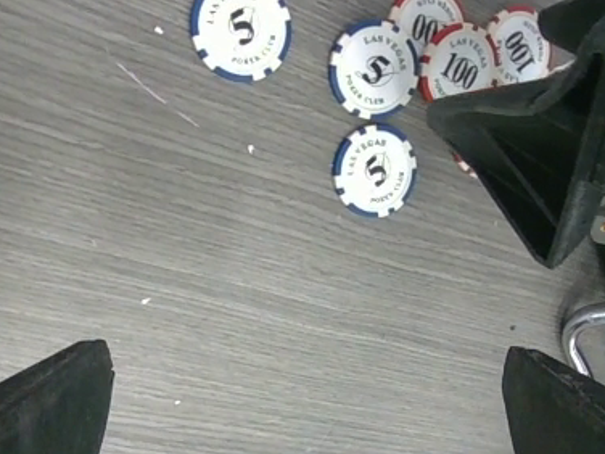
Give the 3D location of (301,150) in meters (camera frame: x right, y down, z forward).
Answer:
(0.000, -0.031, 0.290)

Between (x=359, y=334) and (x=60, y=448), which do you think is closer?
(x=60, y=448)

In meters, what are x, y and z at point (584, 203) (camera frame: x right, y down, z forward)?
(0.087, -0.007, 0.212)

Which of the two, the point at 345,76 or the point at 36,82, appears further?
the point at 345,76

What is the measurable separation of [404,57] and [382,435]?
0.571 ft

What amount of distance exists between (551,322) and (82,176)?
244mm

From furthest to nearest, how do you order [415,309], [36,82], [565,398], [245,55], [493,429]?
1. [493,429]
2. [415,309]
3. [245,55]
4. [36,82]
5. [565,398]

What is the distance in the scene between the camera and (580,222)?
8.67 inches

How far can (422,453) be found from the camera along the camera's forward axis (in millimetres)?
339

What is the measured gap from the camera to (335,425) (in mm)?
317

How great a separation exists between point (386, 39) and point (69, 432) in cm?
21.7

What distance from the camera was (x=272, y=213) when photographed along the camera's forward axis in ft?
0.951

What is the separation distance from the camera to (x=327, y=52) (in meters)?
0.289

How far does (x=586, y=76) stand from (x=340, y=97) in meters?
0.122

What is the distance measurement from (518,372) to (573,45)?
0.192 m

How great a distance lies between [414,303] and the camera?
32.4 centimetres

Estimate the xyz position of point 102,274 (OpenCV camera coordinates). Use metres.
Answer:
(-0.076, 0.018, 0.266)

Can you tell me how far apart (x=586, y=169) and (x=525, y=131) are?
0.038 m

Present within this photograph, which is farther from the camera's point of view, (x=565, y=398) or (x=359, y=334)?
(x=359, y=334)

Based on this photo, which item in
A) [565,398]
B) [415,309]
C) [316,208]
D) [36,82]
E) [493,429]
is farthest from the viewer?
[493,429]

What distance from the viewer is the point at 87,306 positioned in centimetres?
26.5

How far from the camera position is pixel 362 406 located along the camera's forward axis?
0.321 meters

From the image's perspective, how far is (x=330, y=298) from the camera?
306mm
